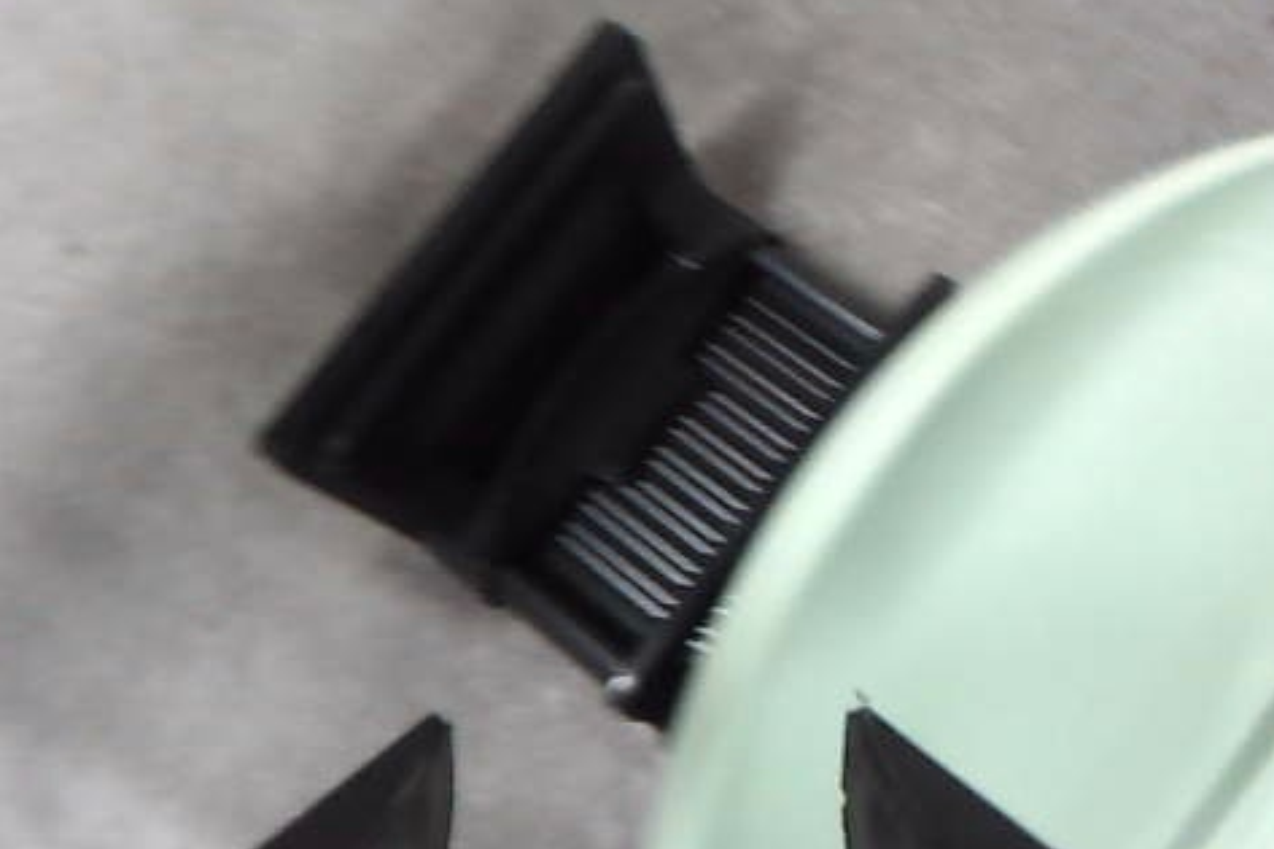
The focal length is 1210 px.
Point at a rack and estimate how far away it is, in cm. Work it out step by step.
Location: (537, 384)
Endpoints: (462, 581), (730, 206)
Apparent size = sqrt((730 - 462)^2 + (581 - 206)^2) = 461 px
Real size: about 11.1 cm
Depth = focal length * real size / apparent size = 1210 * 11.1 / 461 = 29.1 cm
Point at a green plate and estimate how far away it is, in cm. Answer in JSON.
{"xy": [1105, 578], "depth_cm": 20.2}
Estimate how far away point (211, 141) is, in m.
0.355
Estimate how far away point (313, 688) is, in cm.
31.4
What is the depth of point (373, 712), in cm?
30.9
